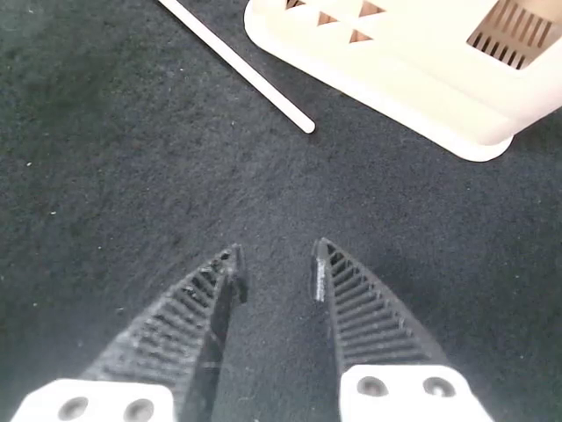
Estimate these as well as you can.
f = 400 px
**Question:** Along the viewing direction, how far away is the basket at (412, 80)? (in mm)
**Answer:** 164

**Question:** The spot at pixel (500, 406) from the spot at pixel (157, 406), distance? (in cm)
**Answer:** 14.5

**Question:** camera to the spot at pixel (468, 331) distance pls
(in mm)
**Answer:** 166

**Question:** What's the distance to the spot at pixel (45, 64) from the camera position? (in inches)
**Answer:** 7.3

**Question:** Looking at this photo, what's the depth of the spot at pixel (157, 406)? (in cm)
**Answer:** 7.6

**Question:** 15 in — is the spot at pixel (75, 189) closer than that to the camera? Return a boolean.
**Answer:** True

